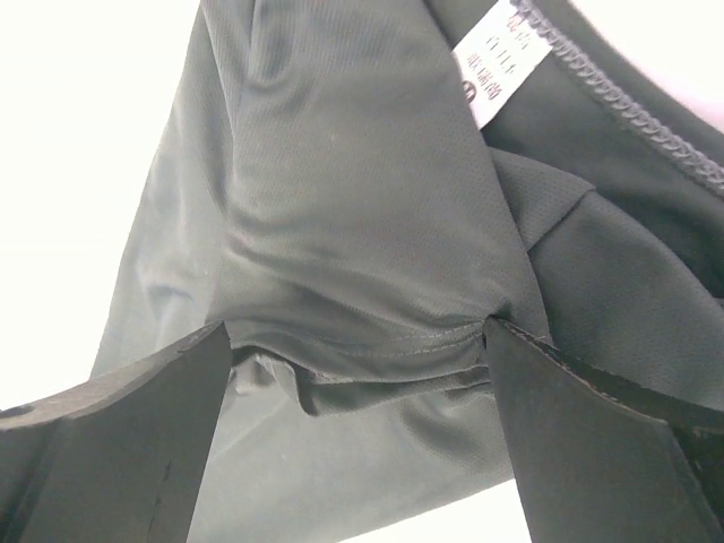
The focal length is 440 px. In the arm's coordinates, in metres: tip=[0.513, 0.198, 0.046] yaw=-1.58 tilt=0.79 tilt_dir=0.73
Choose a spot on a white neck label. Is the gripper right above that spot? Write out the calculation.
White neck label: at (498, 58)
Where the gripper would land: (379, 316)
Gap right in the picture ≈ 0.030 m
Gap up in the picture ≈ 0.084 m
Picture right, in the arm's axes = (cos(yaw), sin(yaw)) = (cos(-1.58), sin(-1.58)) = (-0.009, -1.000)
Picture up, in the arm's axes = (-sin(yaw), cos(yaw)) = (1.000, -0.009)
Move = gap right × picture right + gap up × picture up = 0.030 × (-0.009, -1.000) + 0.084 × (1.000, -0.009) = (0.084, -0.031) m
Goal = tip + move = (0.513, 0.198) + (0.084, -0.031) = (0.597, 0.167) m
Distance to move = √(0.084² + (-0.031)²) = 0.090 m
Lined up (within 0.02 m)? 0.090 ≥ 0.02, so no
